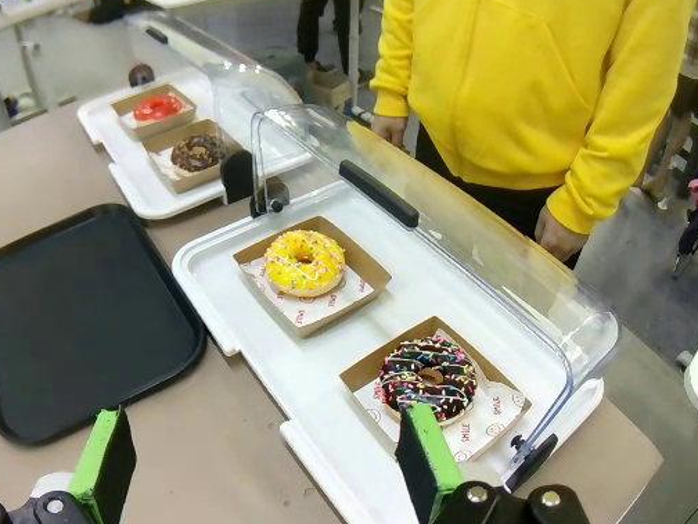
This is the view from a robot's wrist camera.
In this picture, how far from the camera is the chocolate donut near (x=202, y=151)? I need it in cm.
77.0 cm

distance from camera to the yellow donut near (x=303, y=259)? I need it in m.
0.583 m

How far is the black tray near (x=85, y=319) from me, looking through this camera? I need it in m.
0.570 m

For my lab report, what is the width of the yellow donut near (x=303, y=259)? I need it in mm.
88 mm

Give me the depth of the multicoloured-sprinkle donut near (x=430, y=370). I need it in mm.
450 mm

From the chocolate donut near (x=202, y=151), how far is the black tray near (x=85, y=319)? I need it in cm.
33.3 cm

